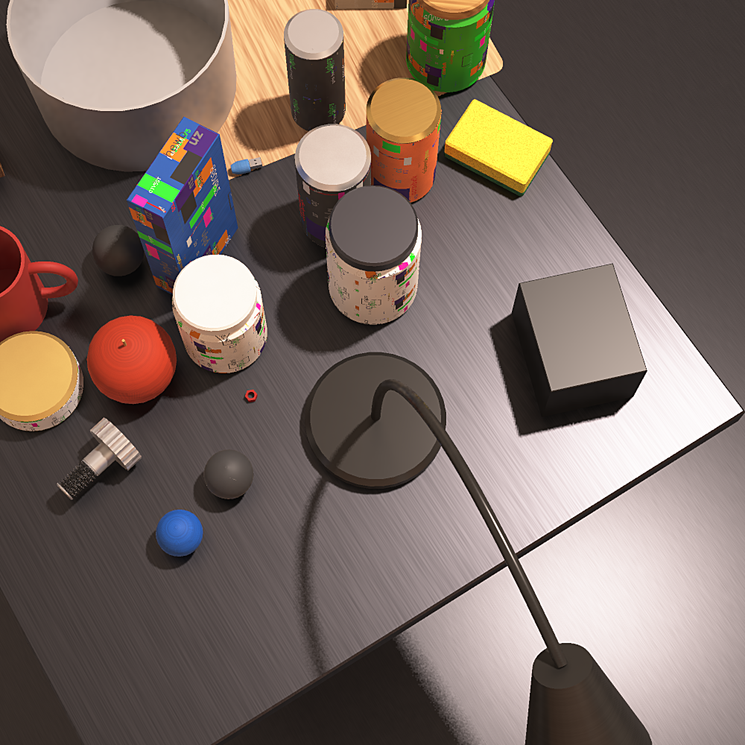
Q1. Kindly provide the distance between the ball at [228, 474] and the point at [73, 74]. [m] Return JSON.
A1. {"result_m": 0.45}

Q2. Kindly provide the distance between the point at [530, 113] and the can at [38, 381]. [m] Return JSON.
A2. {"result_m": 1.34}

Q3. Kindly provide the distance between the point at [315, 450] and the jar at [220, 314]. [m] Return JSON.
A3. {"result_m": 0.15}

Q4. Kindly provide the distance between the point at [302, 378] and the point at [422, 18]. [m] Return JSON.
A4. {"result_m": 0.34}

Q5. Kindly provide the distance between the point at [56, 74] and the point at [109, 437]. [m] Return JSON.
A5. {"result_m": 0.40}

